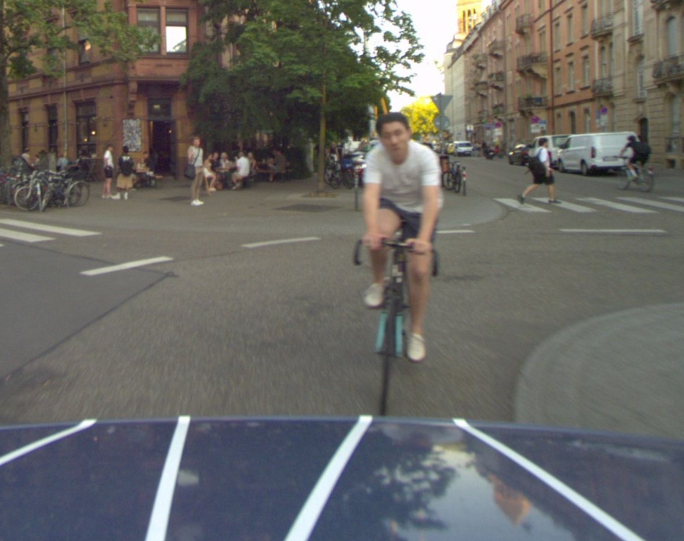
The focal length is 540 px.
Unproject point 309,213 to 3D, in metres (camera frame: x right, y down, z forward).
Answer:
(-0.92, -1.34, 13.27)

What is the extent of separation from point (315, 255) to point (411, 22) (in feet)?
31.4

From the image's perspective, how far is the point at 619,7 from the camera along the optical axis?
33.4 m

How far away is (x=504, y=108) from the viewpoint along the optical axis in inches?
2540

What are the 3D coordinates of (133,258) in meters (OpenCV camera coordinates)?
(-3.25, -0.09, 7.95)

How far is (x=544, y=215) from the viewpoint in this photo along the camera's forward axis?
14.7 meters

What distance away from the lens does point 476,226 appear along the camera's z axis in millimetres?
12735

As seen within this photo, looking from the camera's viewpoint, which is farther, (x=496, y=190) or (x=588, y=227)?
(x=496, y=190)

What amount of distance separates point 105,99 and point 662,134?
87.1ft

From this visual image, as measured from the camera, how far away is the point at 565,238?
36.4 feet

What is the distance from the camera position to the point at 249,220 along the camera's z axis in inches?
472

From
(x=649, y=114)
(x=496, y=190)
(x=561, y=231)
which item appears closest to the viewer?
(x=561, y=231)

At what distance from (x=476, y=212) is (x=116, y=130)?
14398 mm

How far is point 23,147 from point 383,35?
20239mm

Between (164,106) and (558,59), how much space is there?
33746mm

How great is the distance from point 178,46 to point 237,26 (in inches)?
147

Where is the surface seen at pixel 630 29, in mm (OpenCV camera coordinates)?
(14740, -13148, 32389)

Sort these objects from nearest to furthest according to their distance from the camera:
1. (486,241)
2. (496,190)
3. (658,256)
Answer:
(658,256) < (486,241) < (496,190)

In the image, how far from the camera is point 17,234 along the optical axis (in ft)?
32.2

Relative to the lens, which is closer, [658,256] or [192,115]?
[658,256]

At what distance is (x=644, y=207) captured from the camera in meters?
16.4

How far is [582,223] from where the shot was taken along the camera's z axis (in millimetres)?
13318

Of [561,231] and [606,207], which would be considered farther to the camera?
[606,207]
